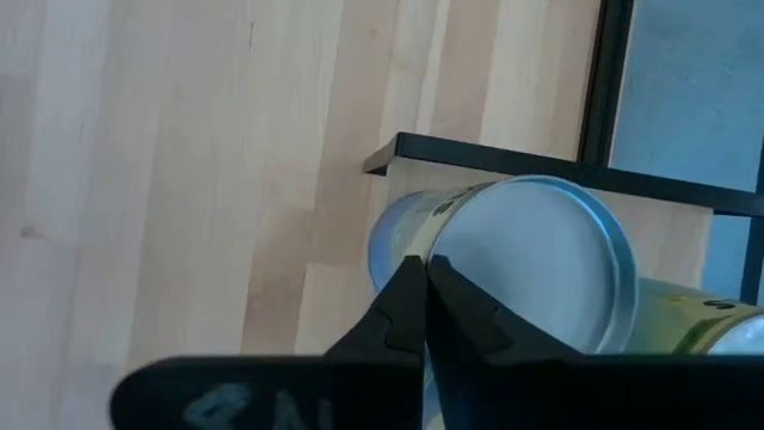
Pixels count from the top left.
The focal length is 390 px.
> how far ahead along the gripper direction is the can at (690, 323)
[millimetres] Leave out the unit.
17
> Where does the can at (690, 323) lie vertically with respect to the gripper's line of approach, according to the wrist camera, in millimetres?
27 down
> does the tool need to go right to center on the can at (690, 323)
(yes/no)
yes
